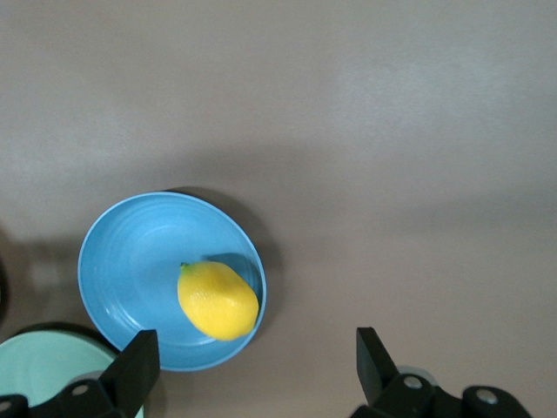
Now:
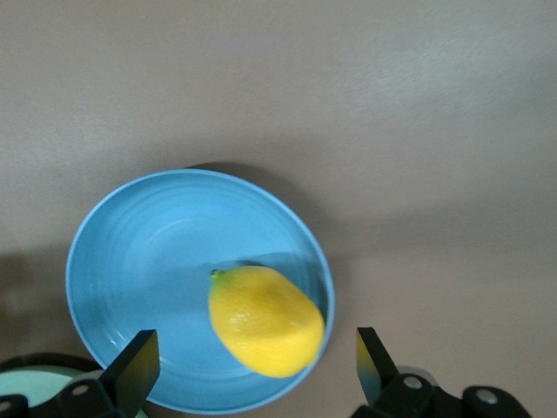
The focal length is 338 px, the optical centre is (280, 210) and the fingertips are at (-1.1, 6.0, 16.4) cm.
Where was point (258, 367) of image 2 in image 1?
[209, 331]
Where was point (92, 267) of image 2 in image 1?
[97, 259]
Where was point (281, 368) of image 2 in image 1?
[226, 333]
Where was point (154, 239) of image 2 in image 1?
[143, 239]
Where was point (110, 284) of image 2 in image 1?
[109, 271]
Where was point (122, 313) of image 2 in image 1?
[116, 293]
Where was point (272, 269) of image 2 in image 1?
[224, 264]
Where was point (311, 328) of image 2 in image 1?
[246, 305]
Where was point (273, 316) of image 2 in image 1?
[219, 296]
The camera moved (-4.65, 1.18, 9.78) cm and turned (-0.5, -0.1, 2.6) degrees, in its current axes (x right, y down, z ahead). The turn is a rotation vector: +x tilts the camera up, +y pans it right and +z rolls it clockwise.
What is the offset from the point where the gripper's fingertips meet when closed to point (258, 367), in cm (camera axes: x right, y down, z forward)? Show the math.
Match in image 1: (209, 331)
Lens distortion: small
Without the rotation = (209, 331) rotated by (0.5, 0.1, -2.6) degrees = (215, 331)
Parallax in x = 215 − 258 = -43 px
Pixels from centre = 215 − 280 = -65 px
Depth = (focal length × move right − pixels from centre × move ahead) / parallax = (338 × (-4.65) − (-65) × 9.78) / (-43) = (-1571.7 − (-635.7)) / (-43) = -936 / (-43) = 21.8 cm
Right of the camera = (x − centre x) × depth / focal length = (258 − 280) × 21.8 / 338 = -1.4 cm
Down from the camera = (y − centre y) × depth / focal length = (367 − 210) × 21.8 / 338 = 10.1 cm
Offset = (right, down, depth) − fingertips = (-1.4, 10.1, 21.8) − (-1.1, 6.0, 16.4) = (-0.3, 4.1, 5.4) cm
If I closed now, would that point be between the fingertips? no
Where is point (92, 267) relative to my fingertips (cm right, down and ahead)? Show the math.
Match in image 1: (97, 259)
Lens distortion: small
Without the rotation = (97, 259) rotated by (0.5, 0.1, -2.6) degrees = (100, 264)
Parallax in x = 100 − 92 = 8 px, too small to triangulate
Estimated depth ≈ 24.5 cm
Right of the camera ≈ -13.8 cm
Down from the camera ≈ 4.2 cm
Offset = (right, down, depth) − fingertips = (-13.8, 4.2, 24.5) − (-1.1, 6.0, 16.4) = (-12.7, -1.8, 8.1) cm
If I closed now, would that point be between the fingertips? no
